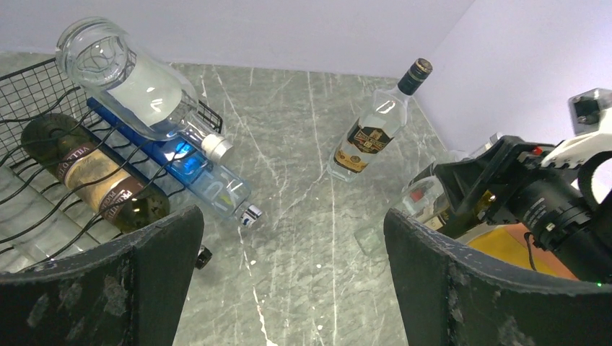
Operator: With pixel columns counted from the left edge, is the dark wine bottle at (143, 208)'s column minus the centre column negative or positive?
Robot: Negative
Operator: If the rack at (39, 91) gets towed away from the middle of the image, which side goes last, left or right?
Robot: Right
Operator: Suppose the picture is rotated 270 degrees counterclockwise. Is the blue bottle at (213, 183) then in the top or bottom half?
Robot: Top
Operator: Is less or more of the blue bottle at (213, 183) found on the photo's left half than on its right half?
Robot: More
